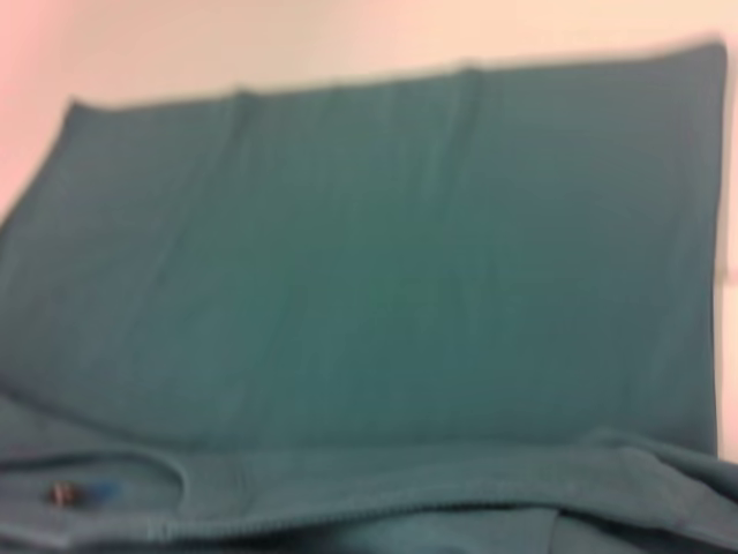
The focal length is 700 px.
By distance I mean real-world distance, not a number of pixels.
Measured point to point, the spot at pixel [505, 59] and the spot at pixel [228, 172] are 217 millimeters apart.
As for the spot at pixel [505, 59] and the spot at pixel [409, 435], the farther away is the spot at pixel [505, 59].
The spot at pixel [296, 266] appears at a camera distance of 443 millimeters.
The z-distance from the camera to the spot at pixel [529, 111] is 457 millimeters.
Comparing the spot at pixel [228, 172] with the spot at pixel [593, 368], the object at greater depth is the spot at pixel [228, 172].
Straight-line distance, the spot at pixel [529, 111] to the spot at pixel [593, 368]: 194 millimeters.
